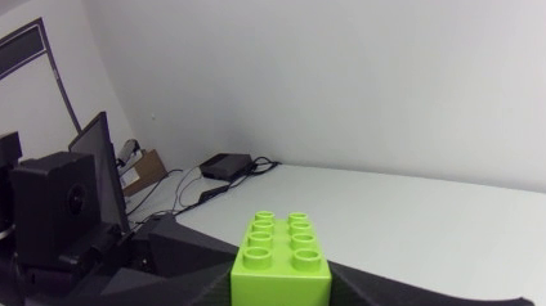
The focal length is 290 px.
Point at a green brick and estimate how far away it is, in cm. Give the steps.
Location: (280, 274)
Opposite edges: (232, 268), (329, 268)
Size in pixels = 329 - 232 = 97 px
Physical size ≈ 3.0 cm
Distance = focal length · physical size / size in pixels = 290 · 3.0 / 97 = 9.0 cm
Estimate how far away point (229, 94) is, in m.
1.037
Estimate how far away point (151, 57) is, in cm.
136.2
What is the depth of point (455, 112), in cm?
50.9
